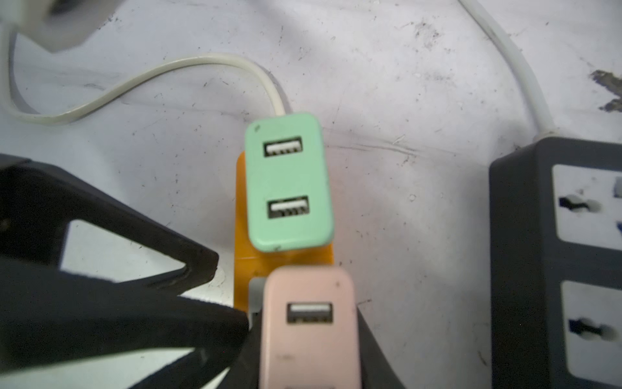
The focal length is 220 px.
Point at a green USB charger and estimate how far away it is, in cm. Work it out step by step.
Pixel: (288, 188)
Edge pixels: (277, 117), (294, 249)
Apparent size = sqrt((294 - 277)^2 + (249 - 117)^2) = 133 px
True size ≈ 3.9 cm
Distance = focal length * true size / apparent size = 220 * 3.9 / 133 = 6.5 cm
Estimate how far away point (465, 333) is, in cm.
11.8
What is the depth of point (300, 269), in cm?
6.2
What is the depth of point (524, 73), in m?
0.148
